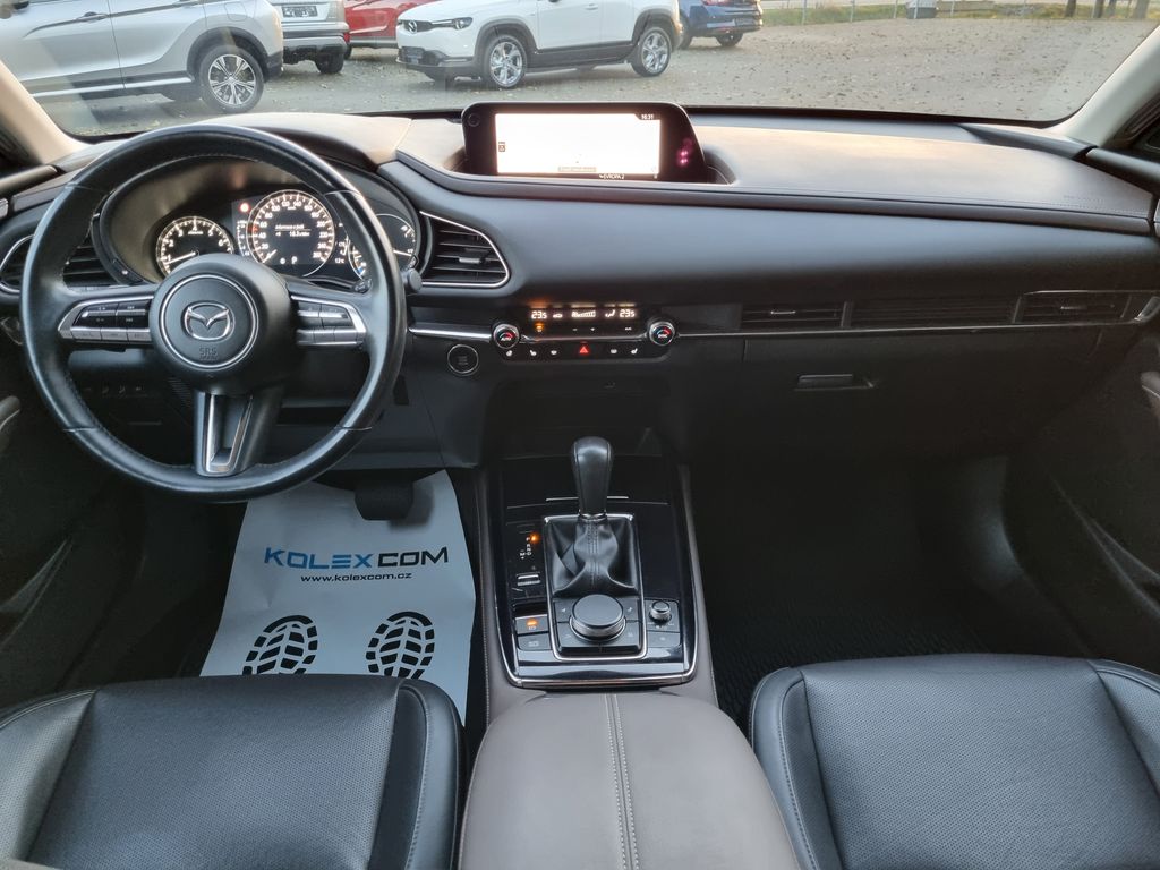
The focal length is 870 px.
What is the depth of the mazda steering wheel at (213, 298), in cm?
87.1
